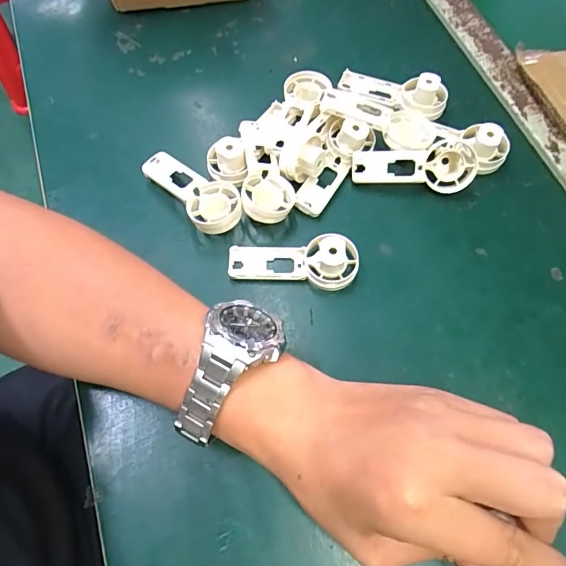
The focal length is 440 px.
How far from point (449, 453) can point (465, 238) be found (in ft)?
0.656

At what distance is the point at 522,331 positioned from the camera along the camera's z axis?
311 millimetres

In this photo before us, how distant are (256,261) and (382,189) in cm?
11.7

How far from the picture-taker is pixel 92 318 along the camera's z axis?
251mm

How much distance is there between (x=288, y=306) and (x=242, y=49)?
0.865 ft

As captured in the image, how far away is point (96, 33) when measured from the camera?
43.5cm

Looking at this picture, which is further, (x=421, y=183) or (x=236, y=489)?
(x=421, y=183)

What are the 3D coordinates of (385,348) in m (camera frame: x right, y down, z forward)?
(0.072, 0.046, 0.308)

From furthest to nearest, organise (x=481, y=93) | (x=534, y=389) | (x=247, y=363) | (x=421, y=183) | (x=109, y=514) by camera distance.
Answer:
(x=481, y=93), (x=421, y=183), (x=534, y=389), (x=109, y=514), (x=247, y=363)

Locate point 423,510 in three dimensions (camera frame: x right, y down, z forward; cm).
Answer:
(5.6, 9.1, 17.6)

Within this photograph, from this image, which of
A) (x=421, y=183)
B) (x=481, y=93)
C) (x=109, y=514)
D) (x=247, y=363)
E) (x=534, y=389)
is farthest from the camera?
(x=481, y=93)

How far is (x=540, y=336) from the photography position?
1.016 ft

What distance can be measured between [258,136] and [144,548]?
0.967 ft

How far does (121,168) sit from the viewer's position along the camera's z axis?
1.196ft

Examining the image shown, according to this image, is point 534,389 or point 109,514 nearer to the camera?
point 109,514

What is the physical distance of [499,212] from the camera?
0.345 metres

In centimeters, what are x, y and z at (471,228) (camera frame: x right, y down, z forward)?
(14.6, -4.2, 34.1)

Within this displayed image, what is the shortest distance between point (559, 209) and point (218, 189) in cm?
26.9

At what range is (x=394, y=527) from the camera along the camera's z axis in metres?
0.181

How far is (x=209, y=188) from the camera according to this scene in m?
0.334

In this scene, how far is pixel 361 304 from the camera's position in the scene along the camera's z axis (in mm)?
322

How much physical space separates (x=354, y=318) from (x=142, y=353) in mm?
149

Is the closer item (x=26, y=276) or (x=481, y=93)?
(x=26, y=276)
